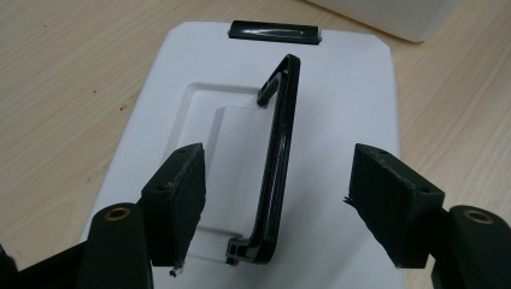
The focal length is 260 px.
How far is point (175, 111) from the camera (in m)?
0.177
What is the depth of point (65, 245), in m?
0.175
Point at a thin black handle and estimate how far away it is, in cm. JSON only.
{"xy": [252, 249], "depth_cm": 10.8}
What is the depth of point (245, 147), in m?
0.164
